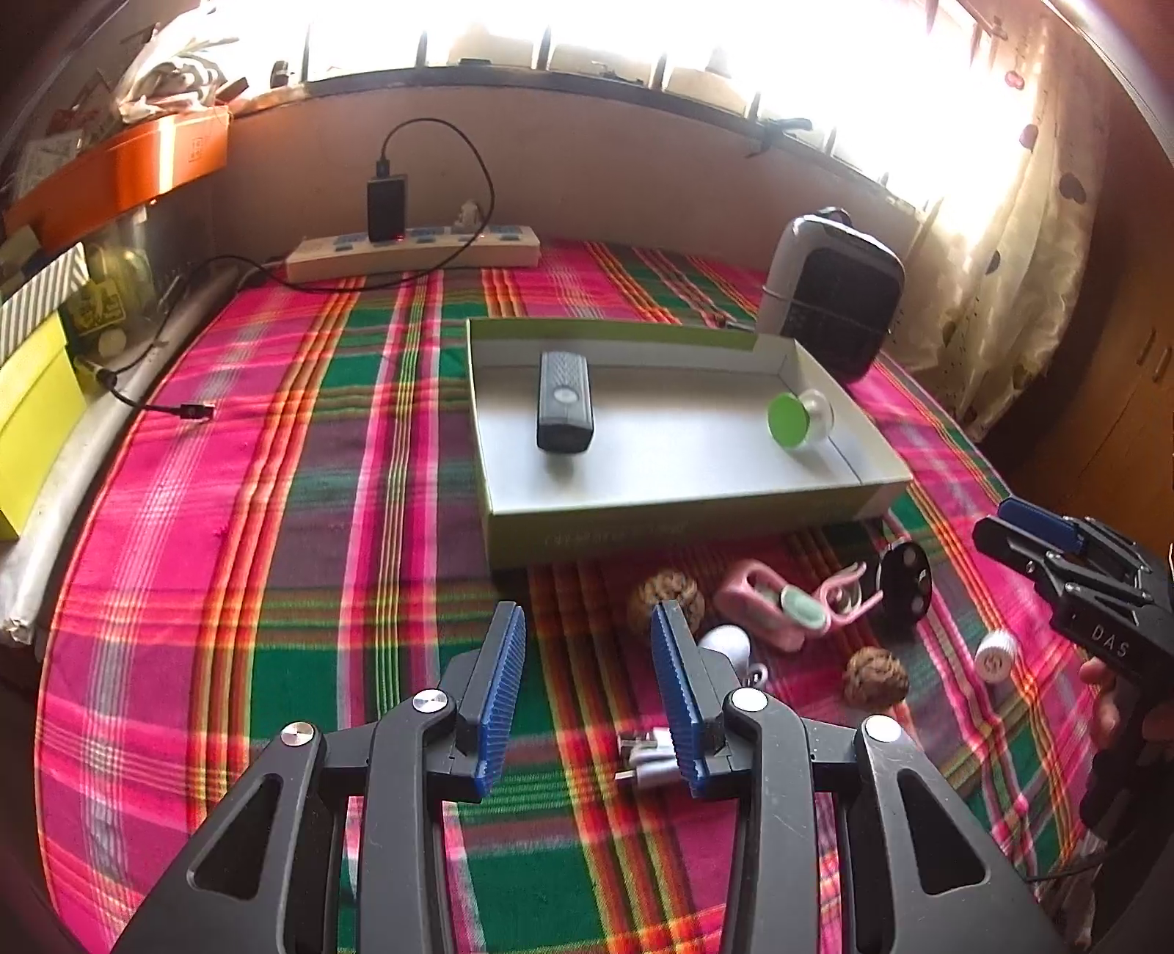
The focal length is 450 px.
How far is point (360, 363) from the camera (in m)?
0.255
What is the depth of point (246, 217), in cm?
33.4
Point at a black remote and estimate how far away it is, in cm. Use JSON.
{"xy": [564, 385], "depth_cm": 22.7}
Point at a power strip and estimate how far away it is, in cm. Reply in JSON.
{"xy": [507, 246], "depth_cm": 38.2}
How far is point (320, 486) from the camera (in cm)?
18.8
